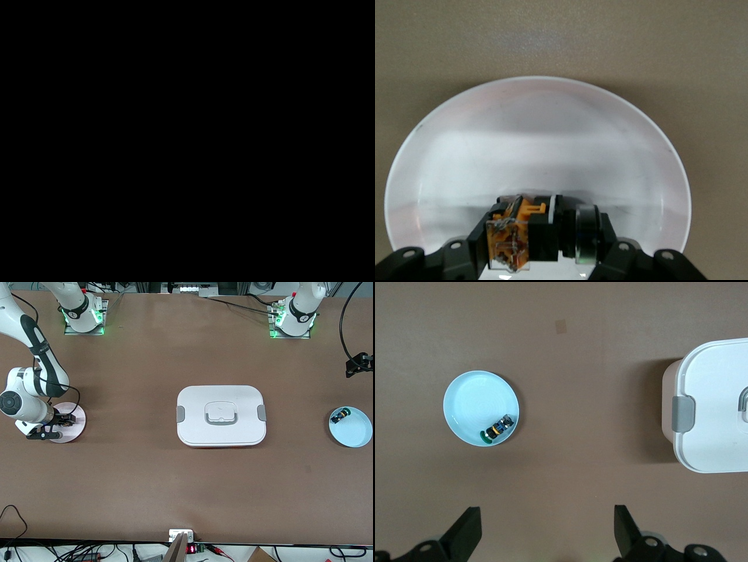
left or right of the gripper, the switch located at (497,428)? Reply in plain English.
Easy: left.
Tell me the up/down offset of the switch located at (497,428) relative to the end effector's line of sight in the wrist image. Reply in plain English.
The switch located at (497,428) is 22 millimetres up.
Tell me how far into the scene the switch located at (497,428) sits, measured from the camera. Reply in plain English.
529 millimetres.
